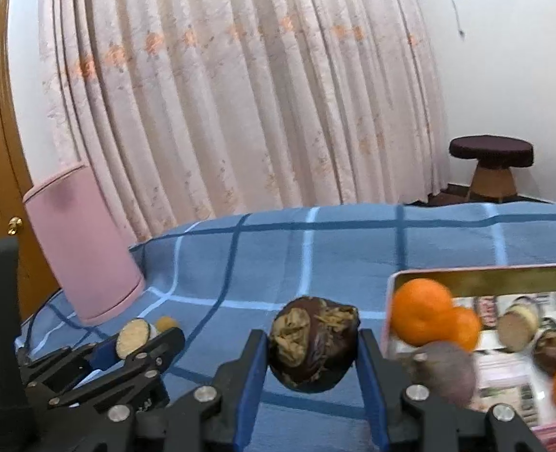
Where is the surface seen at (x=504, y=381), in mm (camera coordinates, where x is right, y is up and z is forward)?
(157, -104, 137)

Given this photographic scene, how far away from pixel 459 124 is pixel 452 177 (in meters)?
0.47

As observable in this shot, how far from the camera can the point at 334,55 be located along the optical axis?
135.7 cm

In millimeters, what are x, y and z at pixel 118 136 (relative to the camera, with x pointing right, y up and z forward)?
(-572, 332, 912)

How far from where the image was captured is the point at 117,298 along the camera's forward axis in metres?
0.38

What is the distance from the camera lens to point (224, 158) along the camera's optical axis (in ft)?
3.86

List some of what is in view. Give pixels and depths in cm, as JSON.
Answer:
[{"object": "dark wrinkled fruit", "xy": [313, 348], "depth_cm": 10.0}]

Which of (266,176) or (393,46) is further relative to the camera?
(393,46)

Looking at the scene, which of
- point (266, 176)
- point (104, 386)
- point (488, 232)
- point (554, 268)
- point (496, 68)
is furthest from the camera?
point (496, 68)

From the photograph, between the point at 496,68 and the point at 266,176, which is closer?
the point at 266,176

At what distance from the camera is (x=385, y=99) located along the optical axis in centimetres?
169.5

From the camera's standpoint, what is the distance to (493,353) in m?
0.16

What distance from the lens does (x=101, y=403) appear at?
0.10m

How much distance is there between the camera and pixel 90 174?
1.240 feet

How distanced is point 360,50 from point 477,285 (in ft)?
5.61

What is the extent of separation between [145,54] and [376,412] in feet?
4.01

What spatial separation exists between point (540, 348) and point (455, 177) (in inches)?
98.84

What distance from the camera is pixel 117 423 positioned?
5.5cm
